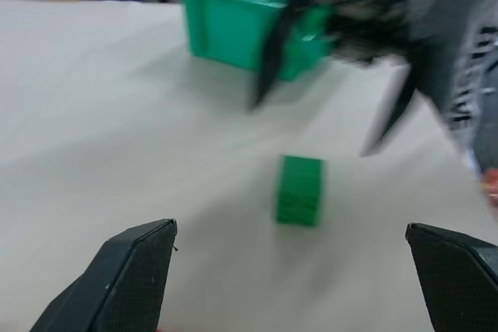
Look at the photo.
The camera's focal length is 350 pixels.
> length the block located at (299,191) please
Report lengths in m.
Somewhere around 0.055m.
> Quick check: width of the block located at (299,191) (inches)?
1.4in or so.
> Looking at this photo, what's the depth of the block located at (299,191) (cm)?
It's roughly 25.6cm from the lens.
